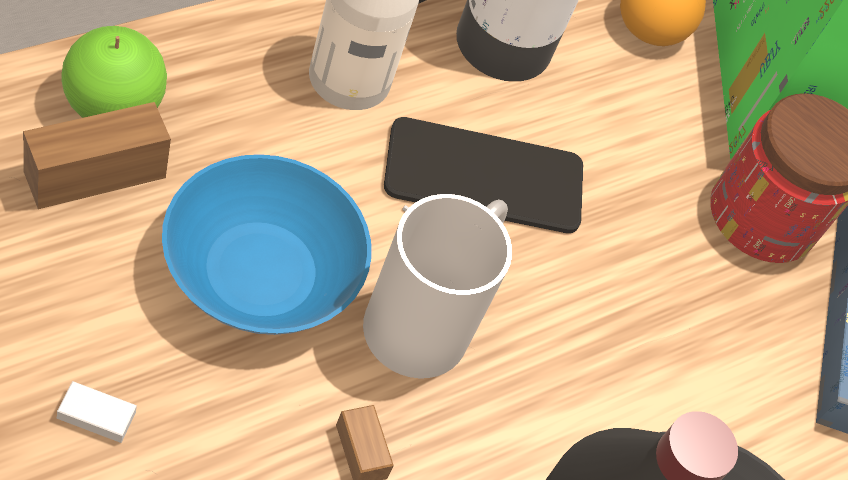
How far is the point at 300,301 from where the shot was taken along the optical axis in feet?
3.15

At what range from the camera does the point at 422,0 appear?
1.13m

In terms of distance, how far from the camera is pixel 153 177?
987 mm

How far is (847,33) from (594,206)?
0.21 meters

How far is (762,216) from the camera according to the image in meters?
1.03

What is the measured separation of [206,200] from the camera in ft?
3.17

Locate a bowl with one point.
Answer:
(266, 244)

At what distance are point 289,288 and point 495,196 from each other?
0.17 meters

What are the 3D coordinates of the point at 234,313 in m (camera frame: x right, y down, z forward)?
(-0.121, 0.047, 0.941)

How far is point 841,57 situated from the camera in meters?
1.00

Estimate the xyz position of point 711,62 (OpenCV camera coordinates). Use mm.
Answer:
(227, -140, 1165)

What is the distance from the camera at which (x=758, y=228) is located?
103.7 cm

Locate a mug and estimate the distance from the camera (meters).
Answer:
(449, 257), 0.955 meters

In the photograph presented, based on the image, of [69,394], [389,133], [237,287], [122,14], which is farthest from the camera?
[122,14]

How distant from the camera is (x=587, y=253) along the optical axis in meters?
1.04

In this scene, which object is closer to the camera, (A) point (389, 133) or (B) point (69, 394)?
(B) point (69, 394)

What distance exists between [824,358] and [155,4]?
3.847ft

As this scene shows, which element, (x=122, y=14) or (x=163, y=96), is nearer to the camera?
(x=163, y=96)

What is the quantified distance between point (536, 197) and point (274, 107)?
0.20 meters
